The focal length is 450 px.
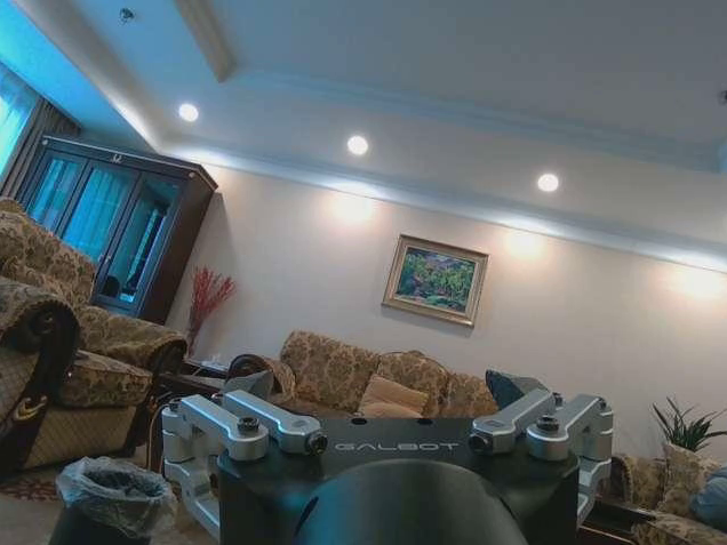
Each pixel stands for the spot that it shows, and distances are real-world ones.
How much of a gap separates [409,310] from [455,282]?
46.0 centimetres

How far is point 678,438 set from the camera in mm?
3155

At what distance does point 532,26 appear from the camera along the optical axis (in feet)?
7.818

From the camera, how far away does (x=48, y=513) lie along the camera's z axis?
1434 mm

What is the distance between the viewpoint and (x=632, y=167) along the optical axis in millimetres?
3120

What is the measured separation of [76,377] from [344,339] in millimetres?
2274

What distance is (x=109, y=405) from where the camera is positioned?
193.7 centimetres

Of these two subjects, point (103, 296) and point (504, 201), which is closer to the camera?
point (103, 296)

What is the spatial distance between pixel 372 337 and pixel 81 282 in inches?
84.65

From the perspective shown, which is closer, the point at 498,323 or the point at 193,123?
the point at 498,323

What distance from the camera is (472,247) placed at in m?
3.937

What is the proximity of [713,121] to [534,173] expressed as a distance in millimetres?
1132

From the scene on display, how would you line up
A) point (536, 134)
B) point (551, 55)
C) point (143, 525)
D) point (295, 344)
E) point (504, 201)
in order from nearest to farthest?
point (143, 525) < point (551, 55) < point (536, 134) < point (295, 344) < point (504, 201)

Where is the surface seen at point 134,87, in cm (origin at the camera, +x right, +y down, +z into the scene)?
(-194.0, -156.9, 375.4)

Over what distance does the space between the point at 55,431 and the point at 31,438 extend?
0.116m

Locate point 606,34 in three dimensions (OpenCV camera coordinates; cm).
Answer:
(125.6, -123.1, 231.3)

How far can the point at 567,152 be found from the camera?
3153 mm

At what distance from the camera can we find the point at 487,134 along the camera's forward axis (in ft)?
10.509

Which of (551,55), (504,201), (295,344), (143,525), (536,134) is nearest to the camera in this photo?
(143,525)

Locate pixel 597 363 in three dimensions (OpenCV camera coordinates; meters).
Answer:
(1.881, 0.738, 3.588)

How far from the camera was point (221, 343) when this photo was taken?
3807 millimetres

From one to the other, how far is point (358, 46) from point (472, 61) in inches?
28.46
